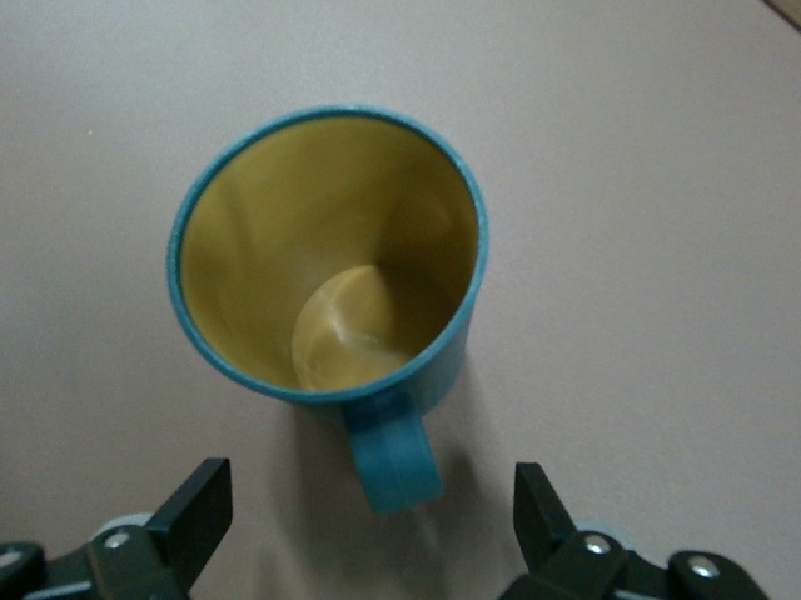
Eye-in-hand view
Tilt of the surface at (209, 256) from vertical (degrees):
1 deg
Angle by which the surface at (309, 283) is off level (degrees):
88 deg
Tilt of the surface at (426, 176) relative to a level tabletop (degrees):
89 deg
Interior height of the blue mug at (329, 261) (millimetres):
97mm
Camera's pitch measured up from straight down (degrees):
22 deg
